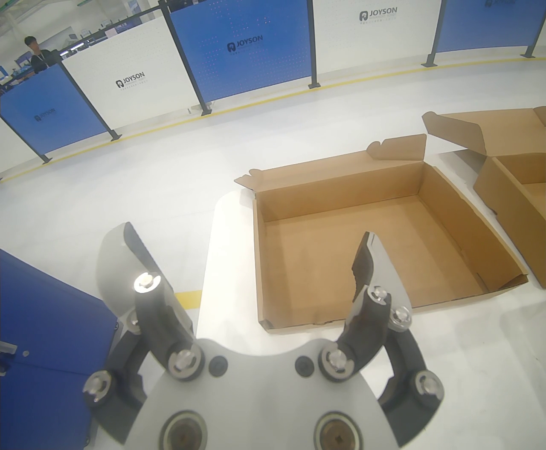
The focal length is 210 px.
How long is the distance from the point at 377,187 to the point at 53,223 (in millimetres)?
2877

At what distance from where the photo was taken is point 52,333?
0.77 meters

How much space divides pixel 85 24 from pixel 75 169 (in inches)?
73.67

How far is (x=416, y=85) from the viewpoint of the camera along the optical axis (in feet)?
7.34

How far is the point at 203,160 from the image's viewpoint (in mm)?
2110

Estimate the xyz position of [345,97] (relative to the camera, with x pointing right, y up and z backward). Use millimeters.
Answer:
(965, 1501, -2340)

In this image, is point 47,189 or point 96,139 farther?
point 96,139

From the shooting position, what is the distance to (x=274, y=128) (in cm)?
220.9

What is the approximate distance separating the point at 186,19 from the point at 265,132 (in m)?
1.55

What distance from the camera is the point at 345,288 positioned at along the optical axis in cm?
30.6

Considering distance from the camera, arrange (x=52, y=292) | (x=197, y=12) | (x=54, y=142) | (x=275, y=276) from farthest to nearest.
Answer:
(x=54, y=142) > (x=197, y=12) > (x=52, y=292) > (x=275, y=276)

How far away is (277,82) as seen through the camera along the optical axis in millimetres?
2701

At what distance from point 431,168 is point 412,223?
3.86 inches

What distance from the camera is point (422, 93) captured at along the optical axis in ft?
6.86

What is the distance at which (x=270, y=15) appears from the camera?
2094 millimetres

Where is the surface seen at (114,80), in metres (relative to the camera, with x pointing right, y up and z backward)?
(-1.999, 1.939, -2.558)

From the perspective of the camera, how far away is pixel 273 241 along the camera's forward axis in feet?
1.27

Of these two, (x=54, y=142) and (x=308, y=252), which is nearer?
(x=308, y=252)

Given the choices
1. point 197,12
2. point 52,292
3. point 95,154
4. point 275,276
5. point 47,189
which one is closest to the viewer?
point 275,276

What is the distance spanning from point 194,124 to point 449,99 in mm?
2979

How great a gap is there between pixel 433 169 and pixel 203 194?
1.66 metres

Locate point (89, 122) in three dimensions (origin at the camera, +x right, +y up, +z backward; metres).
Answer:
(-2.690, 1.592, -2.979)
